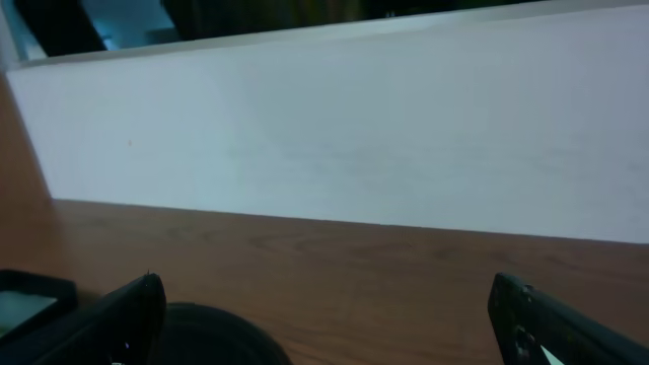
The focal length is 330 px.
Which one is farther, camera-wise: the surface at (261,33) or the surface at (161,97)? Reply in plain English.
The surface at (161,97) lies farther out.
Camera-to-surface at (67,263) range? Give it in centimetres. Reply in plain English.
The depth is 59.7 cm.
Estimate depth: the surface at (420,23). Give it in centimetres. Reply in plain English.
51.3 cm or so.
